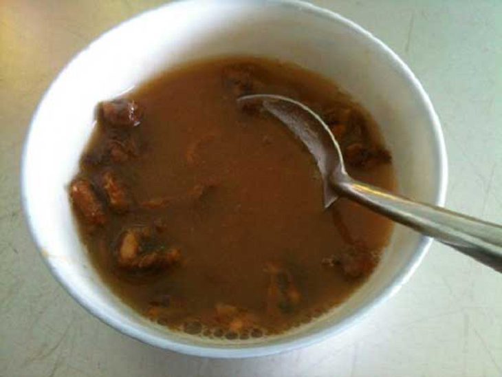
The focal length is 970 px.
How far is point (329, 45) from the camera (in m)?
0.380
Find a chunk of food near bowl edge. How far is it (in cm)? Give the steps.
Pixel: (144, 251)
Edges: (119, 243), (179, 261)
Span in the image = sqrt((179 - 119)^2 + (261 - 243)^2) = 63 px
True span: about 2.3 cm
Distance from the camera = focal length * true span / span in the image = 970 * 2.3 / 63 = 35.4 cm
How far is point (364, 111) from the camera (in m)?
0.386
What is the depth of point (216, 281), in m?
0.351
